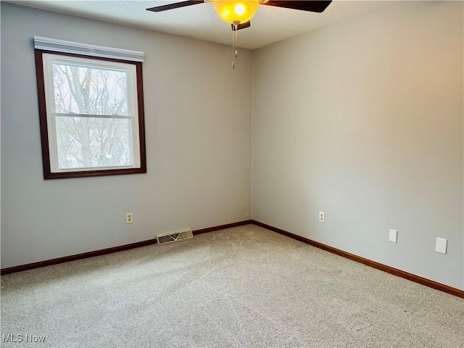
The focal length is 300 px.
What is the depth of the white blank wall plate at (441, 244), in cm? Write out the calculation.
Edge pixels: (441, 237), (441, 253)
Physical size ≈ 13.0 cm
Apparent size = 253 − 237 = 16 px
Depth = focal length × physical size / apparent size = 300 × 13.0 / 16 = 243.8 cm
